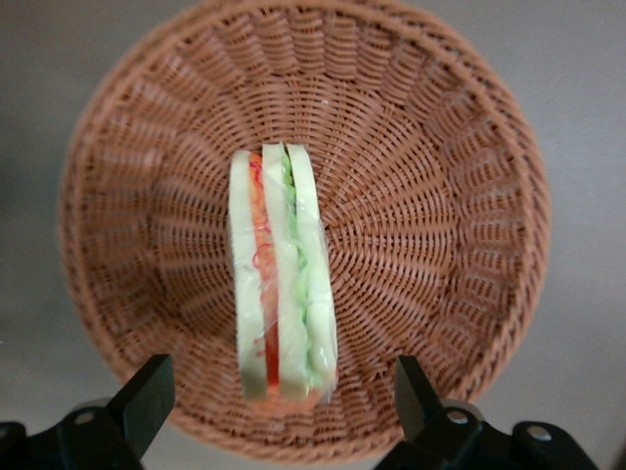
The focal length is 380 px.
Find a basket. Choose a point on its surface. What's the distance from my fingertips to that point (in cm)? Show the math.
Where the fingertips would meet: at (287, 361), depth ≈ 16.3 cm
Basket: at (440, 196), depth ≈ 25.4 cm
Forward = object depth - fingertip depth = 25.4 - 16.3 = 9.1 cm
Right of the fingertips ≈ 9.6 cm
Down from the fingertips ≈ -8.2 cm
Distance = √(forward² + right² + down²) = √(9.1² + 9.6² + (-8.2)²) = 15.6 cm
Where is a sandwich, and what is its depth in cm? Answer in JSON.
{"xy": [282, 275], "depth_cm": 17.5}
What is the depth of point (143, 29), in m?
0.26
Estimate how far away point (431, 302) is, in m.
0.27
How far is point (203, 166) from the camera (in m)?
0.26
